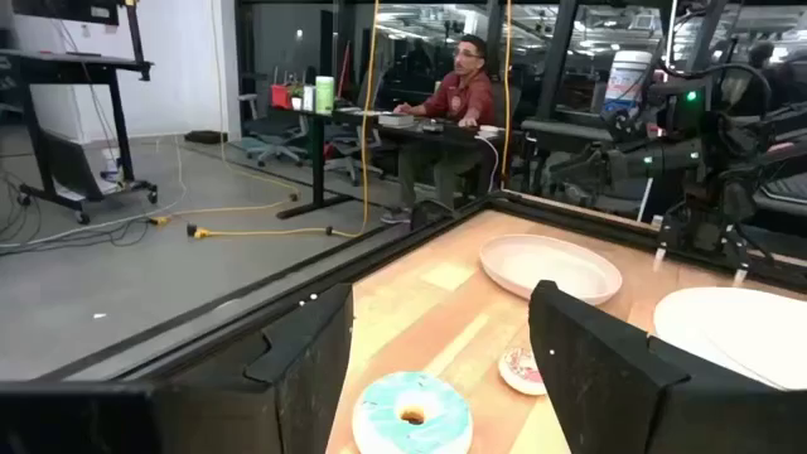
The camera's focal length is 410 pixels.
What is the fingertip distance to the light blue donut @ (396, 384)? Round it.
It's 22 centimeters.
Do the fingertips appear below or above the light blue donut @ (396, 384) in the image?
The fingertips appear above the light blue donut @ (396, 384) in the image.
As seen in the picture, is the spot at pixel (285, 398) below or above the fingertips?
The spot at pixel (285, 398) appears below the fingertips in the picture.
